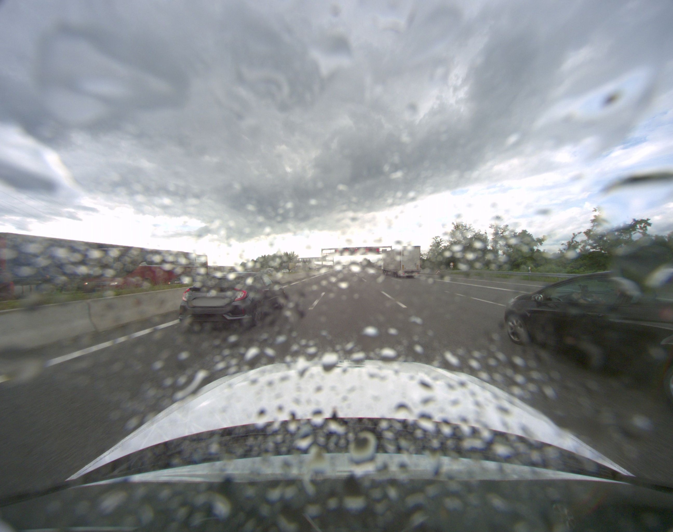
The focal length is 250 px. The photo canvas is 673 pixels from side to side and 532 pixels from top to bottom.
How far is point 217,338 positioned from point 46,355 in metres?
3.18

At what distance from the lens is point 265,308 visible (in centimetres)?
756

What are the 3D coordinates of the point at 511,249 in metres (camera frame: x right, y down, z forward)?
(30.81, -2.64, 45.48)

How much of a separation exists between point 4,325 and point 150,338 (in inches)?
116

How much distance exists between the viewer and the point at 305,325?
6.61m

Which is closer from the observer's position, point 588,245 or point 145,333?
point 145,333

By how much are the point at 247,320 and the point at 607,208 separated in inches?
1446

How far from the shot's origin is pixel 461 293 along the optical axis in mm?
13623

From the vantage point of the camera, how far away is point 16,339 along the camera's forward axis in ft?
15.4

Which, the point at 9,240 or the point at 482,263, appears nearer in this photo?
the point at 9,240

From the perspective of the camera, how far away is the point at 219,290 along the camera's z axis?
462 centimetres

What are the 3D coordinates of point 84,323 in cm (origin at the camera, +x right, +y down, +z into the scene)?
(-605, 136, 593)

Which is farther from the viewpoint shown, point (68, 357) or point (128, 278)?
point (128, 278)

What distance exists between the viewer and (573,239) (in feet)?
106

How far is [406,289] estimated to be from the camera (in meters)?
16.4

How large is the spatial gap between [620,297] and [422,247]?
90.6 ft

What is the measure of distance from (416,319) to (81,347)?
24.7 ft

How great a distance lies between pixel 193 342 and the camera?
4.29m

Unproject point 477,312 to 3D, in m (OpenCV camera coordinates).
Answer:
(4.29, 1.50, 7.91)

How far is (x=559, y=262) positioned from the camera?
33962mm

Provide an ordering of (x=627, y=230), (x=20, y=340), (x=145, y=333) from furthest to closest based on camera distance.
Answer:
(x=627, y=230) → (x=20, y=340) → (x=145, y=333)

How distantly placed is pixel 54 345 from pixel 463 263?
226 ft

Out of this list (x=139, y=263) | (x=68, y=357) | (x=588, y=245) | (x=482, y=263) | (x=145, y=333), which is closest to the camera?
(x=145, y=333)
